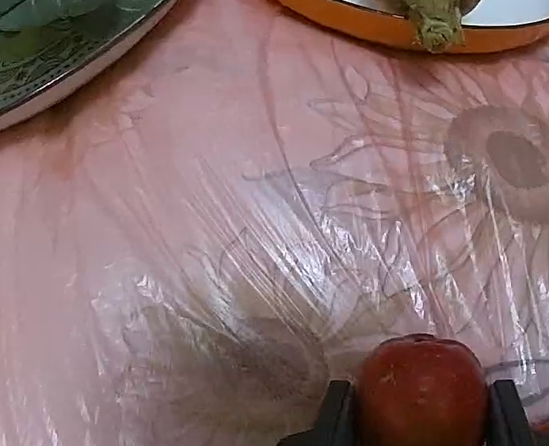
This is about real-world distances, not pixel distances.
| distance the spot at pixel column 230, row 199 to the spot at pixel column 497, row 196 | 8.3 cm. |
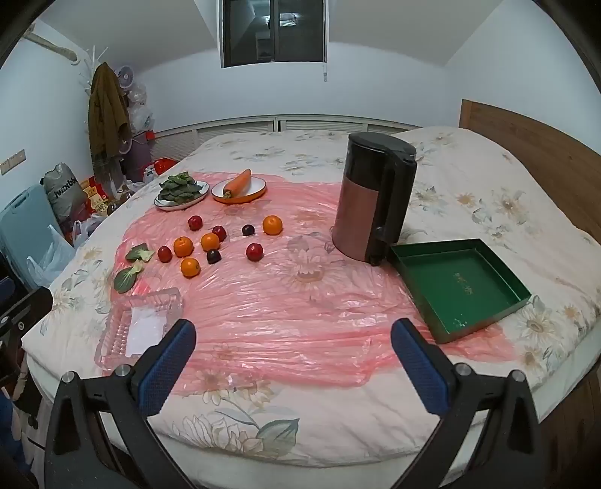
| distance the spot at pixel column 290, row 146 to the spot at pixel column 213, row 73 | 137.0 cm. |
